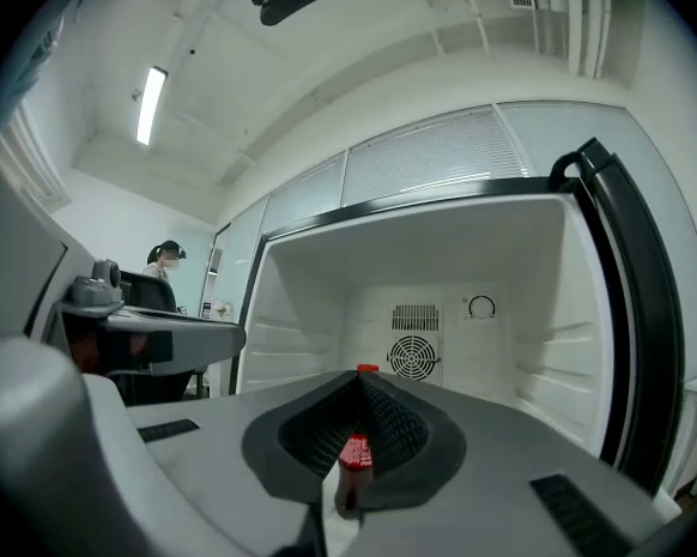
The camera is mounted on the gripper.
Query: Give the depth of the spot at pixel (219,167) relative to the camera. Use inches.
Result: 103.2 inches
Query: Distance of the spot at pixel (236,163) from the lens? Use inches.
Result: 102.0 inches
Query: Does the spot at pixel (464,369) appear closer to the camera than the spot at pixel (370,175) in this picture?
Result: yep
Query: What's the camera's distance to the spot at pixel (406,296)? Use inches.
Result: 13.4 inches
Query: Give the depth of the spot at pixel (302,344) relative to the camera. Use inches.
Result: 12.2 inches
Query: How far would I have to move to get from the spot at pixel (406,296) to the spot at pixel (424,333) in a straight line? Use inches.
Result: 3.1 inches
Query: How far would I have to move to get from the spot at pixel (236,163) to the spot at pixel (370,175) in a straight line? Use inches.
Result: 114.0 inches
